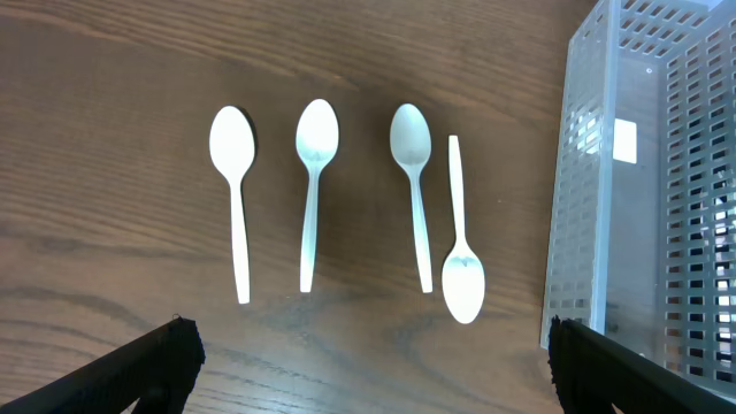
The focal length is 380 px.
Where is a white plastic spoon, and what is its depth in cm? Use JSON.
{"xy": [231, 132], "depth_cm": 32.5}
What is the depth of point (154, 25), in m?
0.354
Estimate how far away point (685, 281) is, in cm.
31.2
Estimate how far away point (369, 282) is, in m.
0.313
